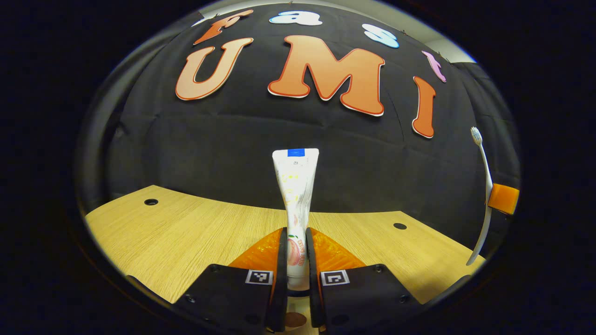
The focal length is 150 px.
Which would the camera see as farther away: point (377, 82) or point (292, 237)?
point (377, 82)
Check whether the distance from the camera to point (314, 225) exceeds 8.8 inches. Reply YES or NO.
YES
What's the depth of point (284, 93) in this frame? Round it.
roughly 15 inches
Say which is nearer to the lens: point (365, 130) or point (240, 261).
point (240, 261)
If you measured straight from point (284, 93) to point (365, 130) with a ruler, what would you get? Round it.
roughly 11 inches
